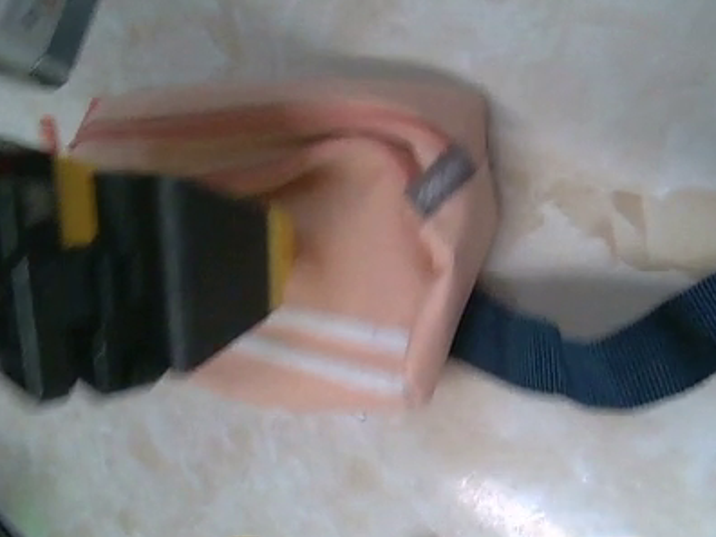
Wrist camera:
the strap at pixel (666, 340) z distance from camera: 18.8 centimeters
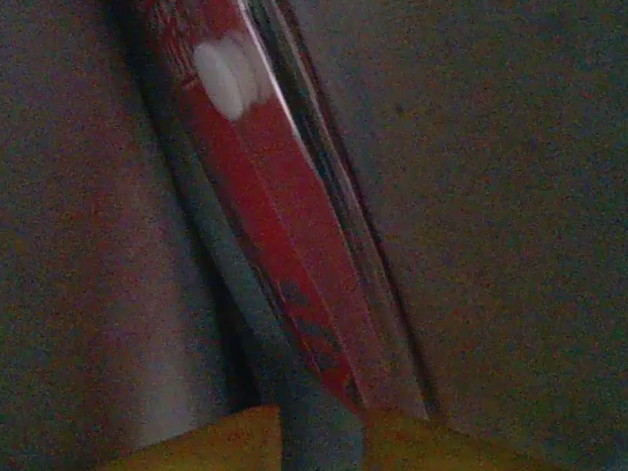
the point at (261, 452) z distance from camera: 7.4 centimeters
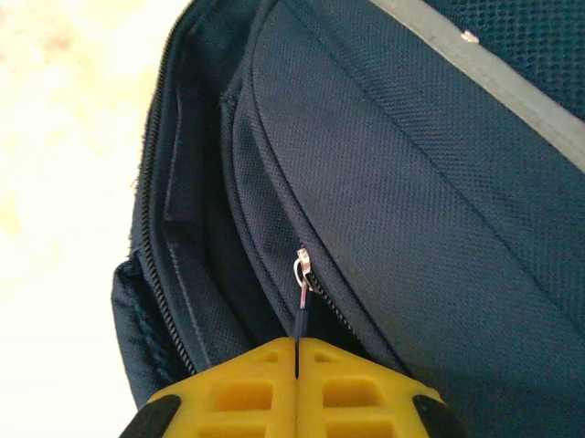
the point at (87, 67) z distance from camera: 21.2 centimeters
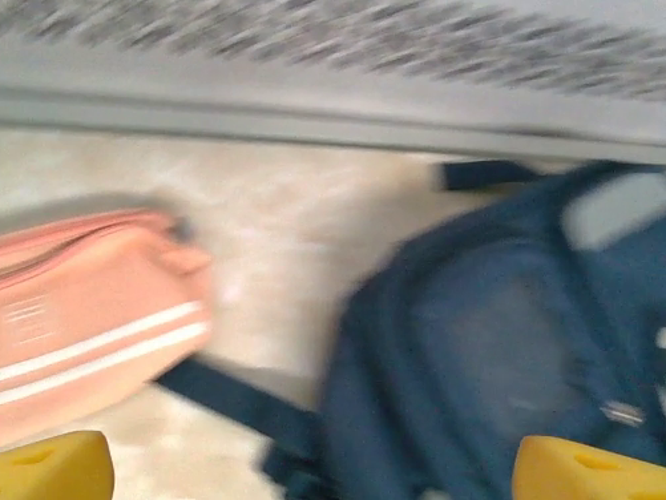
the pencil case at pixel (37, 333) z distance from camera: 29.3 centimeters
